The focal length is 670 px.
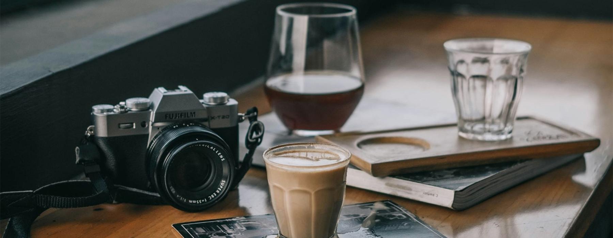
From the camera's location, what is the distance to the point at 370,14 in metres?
2.08

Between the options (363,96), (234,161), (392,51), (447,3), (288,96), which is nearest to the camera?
(234,161)

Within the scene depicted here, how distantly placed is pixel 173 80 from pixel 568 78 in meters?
0.85

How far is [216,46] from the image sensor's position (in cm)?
124

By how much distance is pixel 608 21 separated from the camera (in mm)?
2066

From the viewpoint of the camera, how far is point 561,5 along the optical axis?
2156 mm

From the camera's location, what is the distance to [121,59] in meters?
0.96

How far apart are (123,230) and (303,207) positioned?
0.21m

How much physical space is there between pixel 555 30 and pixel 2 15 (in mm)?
1448

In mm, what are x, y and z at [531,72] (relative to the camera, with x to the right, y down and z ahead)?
(498, -103, 1486)

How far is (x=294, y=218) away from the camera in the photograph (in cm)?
67

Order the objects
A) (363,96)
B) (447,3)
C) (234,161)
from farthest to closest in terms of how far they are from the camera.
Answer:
(447,3), (363,96), (234,161)

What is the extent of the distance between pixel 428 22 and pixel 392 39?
259 millimetres

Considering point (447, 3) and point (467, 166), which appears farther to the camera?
point (447, 3)

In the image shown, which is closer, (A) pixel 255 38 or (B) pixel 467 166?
(B) pixel 467 166

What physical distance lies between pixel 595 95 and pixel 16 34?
3.51 ft

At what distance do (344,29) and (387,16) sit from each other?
3.89 feet

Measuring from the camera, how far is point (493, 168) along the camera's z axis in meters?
0.84

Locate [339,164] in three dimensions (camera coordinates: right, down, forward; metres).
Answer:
(0.03, 0.04, 0.65)

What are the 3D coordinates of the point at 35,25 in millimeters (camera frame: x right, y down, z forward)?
(-492, -170, 1217)

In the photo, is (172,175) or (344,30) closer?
(172,175)

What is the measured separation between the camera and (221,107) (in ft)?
2.64

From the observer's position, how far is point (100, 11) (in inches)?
54.4
